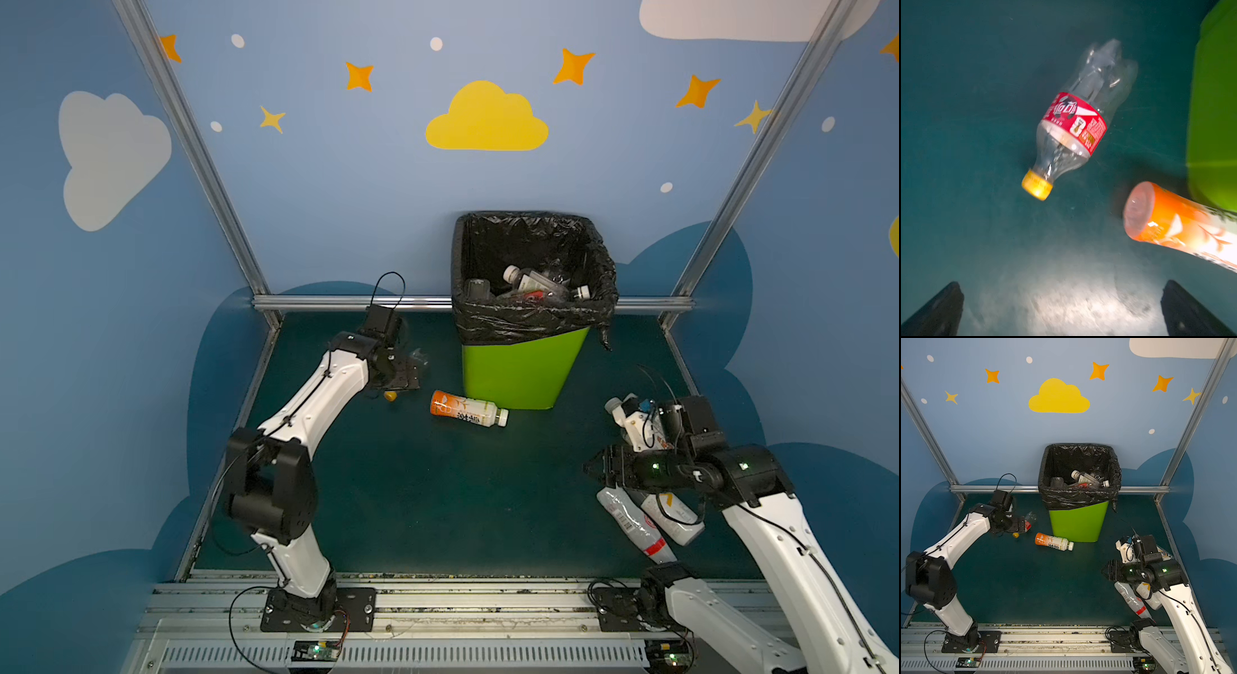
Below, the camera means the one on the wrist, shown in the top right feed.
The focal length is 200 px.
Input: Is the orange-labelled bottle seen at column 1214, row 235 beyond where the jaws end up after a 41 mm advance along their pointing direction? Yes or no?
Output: yes
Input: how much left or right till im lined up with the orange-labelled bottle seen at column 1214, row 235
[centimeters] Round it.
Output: That's 15 cm right.
